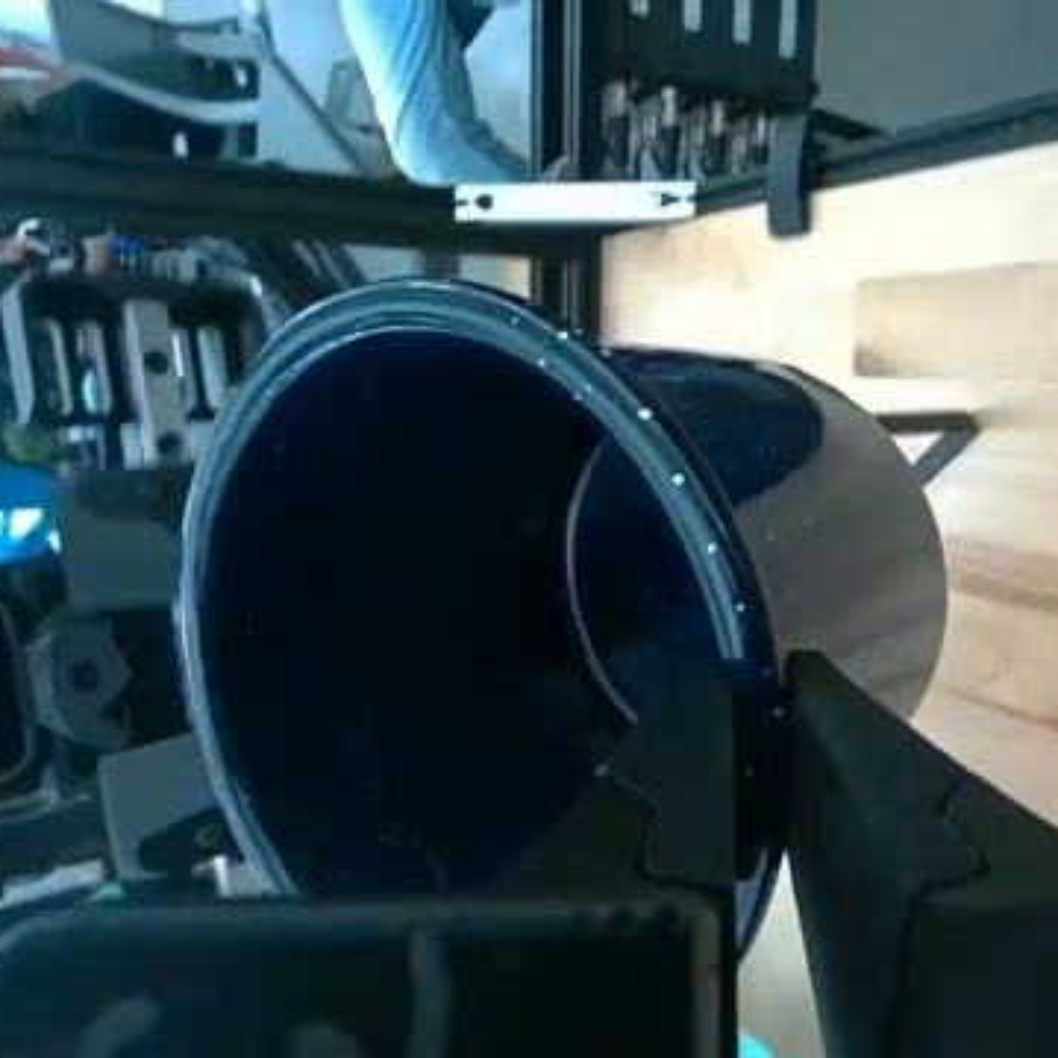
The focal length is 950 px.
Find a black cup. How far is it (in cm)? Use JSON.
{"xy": [533, 527], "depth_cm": 17.6}
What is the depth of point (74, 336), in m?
0.23
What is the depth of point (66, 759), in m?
0.23
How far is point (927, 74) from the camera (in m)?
0.66
